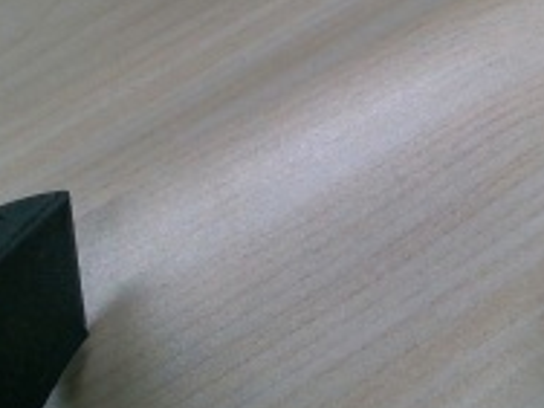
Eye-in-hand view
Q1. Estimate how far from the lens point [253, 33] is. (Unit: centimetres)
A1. Point [253, 33] lies at roughly 18.1 cm from the camera.

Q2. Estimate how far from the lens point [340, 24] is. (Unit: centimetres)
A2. Point [340, 24] lies at roughly 18.0 cm from the camera.

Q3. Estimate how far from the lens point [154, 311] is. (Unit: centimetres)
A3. Point [154, 311] lies at roughly 14.1 cm from the camera.

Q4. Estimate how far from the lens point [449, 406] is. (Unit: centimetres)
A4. Point [449, 406] lies at roughly 12.6 cm from the camera.

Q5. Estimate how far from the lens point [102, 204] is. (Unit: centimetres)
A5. Point [102, 204] lies at roughly 15.9 cm from the camera.

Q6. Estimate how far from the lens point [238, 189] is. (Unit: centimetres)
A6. Point [238, 189] lies at roughly 15.8 cm from the camera.

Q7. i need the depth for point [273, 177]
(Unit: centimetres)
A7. Along the camera's viewing axis, point [273, 177] is 15.9 cm out.

